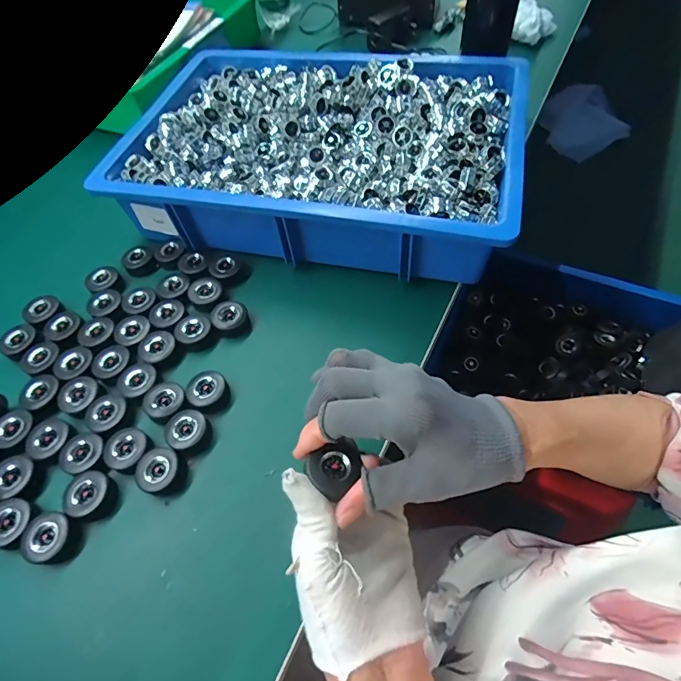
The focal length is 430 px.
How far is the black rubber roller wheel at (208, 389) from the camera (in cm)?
40.9
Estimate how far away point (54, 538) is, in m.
0.337
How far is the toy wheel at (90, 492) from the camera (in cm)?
36.3
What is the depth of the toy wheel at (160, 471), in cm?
36.8
